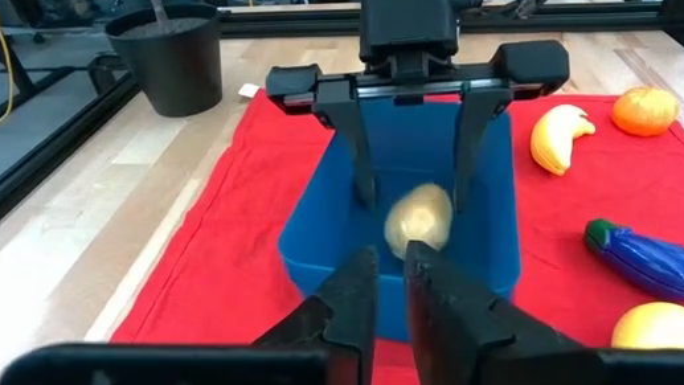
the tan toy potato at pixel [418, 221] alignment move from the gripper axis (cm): right: 3.0, then down: 5.5
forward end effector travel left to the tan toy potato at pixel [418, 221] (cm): 14.7
